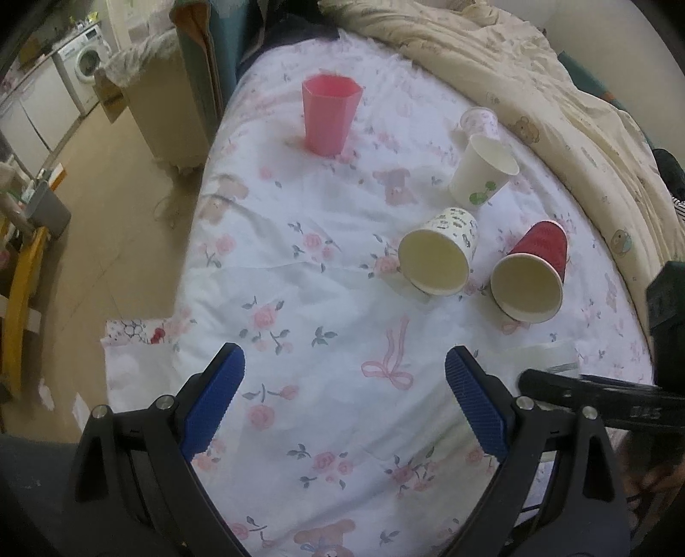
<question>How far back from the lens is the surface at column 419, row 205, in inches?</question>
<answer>approximately 11.5 in</answer>
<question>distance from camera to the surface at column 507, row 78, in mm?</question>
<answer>approximately 368 mm</answer>
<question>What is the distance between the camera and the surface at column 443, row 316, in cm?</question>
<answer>approximately 24.5 cm</answer>
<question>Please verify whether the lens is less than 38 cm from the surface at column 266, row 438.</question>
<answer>yep</answer>
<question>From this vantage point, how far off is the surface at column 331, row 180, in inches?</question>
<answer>approximately 11.4 in</answer>
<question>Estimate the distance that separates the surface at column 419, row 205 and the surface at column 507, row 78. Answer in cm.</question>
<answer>approximately 44.2 cm</answer>
